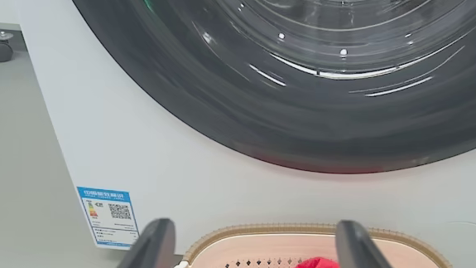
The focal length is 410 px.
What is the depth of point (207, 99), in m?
0.401
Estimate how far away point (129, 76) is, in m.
0.402
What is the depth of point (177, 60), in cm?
38.2
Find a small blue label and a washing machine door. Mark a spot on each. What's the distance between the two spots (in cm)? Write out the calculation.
Small blue label: at (109, 215), depth ≈ 53.1 cm
Washing machine door: at (313, 122), depth ≈ 39.6 cm
Difference across the image ≈ 26.8 cm
Depth difference = 53.1 − 39.6 = 13.5 cm
Distance = √(difference across the image² + depth difference²) = √(26.8² + 13.5²) = 30.0 cm
